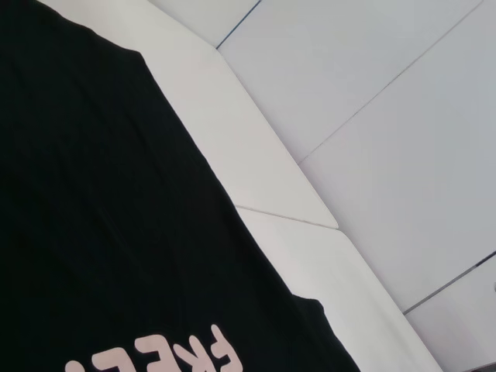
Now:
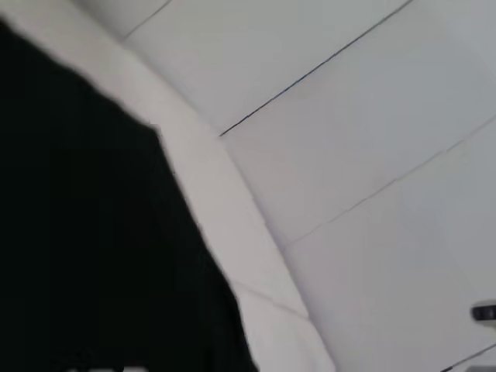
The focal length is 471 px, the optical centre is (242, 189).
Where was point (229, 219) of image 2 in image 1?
[239, 140]
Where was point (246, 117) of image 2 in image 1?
[240, 22]
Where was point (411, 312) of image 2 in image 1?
[448, 201]
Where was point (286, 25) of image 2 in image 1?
out of view
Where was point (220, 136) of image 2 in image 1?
[217, 48]
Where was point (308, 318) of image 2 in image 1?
[339, 229]
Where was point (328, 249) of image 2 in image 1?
[351, 151]
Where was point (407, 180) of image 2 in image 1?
[427, 60]
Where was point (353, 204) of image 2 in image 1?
[371, 97]
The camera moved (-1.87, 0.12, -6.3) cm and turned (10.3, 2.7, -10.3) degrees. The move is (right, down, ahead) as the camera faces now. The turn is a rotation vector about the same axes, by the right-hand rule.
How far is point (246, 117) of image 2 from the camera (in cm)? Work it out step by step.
Match in image 1: (240, 22)
Lens distortion: small
Without the rotation = (240, 22) rotated by (-10.3, -2.7, 10.3) degrees = (240, 112)
Shift in x = 240 - 246 = -6 px, too small to triangulate
Estimated depth ≈ 130.0 cm
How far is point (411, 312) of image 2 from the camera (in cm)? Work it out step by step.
Match in image 1: (448, 201)
Lens distortion: small
Without the rotation = (448, 201) rotated by (-10.3, -2.7, 10.3) degrees = (414, 321)
Shift in y = 321 - 312 = 9 px, too small to triangulate
Estimated depth ≈ 92.8 cm
